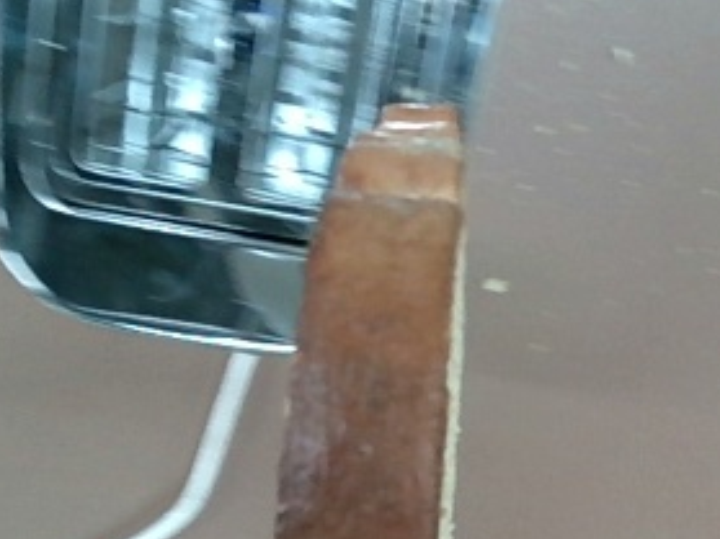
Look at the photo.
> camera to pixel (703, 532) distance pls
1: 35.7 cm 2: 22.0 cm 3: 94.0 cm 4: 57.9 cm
4: 57.9 cm
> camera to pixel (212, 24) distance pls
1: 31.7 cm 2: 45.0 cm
1: 31.7 cm
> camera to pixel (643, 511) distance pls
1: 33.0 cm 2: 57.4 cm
2: 57.4 cm
